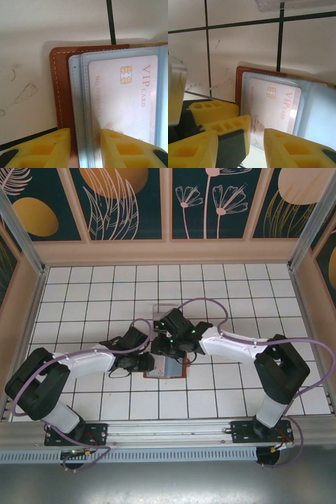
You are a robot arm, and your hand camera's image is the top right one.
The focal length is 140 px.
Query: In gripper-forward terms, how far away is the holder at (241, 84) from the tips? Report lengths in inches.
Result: about 3.5 inches
